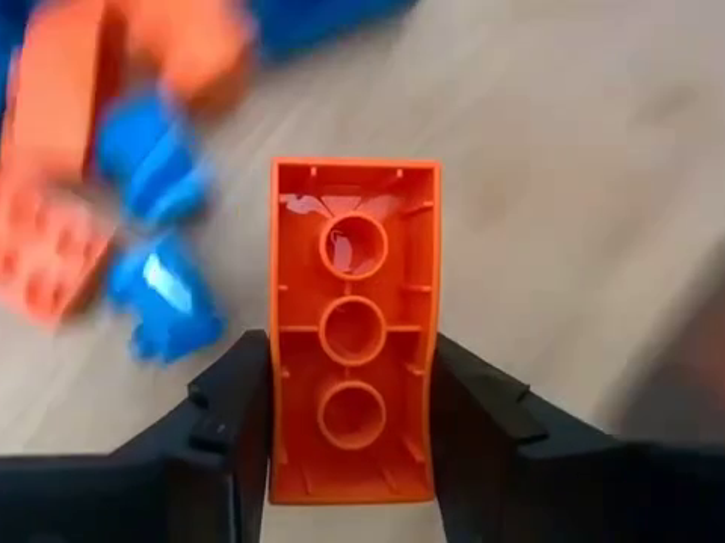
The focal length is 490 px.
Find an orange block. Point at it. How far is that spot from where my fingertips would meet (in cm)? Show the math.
Where the fingertips would meet: at (337, 361), depth: about 11.0 cm
Orange block: at (354, 278), depth: about 9.4 cm
Ahead = object depth - fingertip depth = 9.4 - 11.0 = -1.6 cm
Right of the fingertips: about 0.2 cm
Down from the fingertips: about -1.9 cm
Total distance = sqrt(ahead^2 + right^2 + down^2) = sqrt((-1.6)^2 + 0.2^2 + (-1.9)^2) = 2.5 cm
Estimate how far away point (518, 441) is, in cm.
6.1
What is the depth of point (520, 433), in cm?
6.3
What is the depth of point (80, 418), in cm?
15.9
